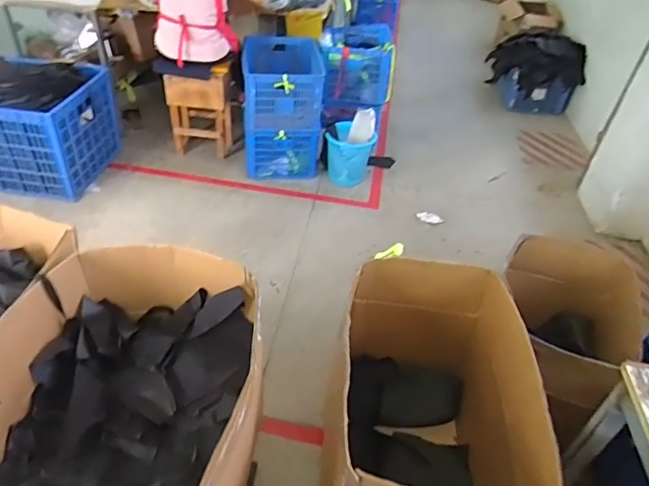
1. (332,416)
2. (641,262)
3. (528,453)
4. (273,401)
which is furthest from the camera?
(641,262)

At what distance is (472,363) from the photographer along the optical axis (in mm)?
1545

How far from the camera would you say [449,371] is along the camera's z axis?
1603 millimetres

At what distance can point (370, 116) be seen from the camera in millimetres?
2524

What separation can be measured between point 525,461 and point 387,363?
0.535 m

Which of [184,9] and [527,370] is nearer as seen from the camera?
[527,370]

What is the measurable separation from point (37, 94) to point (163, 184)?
72.5cm

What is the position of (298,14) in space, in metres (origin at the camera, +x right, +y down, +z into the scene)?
(-0.151, -1.251, 2.644)

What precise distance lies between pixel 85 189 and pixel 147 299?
1424 mm

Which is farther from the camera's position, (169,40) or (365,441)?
(169,40)

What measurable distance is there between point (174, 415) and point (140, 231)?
1556 mm

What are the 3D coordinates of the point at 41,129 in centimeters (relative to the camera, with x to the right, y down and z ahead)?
(-126.7, -50.8, 207.3)

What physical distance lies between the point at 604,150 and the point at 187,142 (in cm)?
211.1

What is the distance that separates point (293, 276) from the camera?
2.102m

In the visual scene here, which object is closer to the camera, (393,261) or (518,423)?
(518,423)

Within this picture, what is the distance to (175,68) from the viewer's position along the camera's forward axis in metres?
2.349

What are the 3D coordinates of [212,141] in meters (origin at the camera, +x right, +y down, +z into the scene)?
(-0.643, -0.579, 2.712)

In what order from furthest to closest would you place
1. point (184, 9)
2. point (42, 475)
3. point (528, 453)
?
point (184, 9), point (528, 453), point (42, 475)

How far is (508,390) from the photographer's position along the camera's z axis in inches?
50.58

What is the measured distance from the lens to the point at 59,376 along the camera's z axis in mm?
1091

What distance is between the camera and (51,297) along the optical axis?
1079 mm

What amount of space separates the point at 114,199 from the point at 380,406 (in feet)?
5.654

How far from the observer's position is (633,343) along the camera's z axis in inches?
61.49
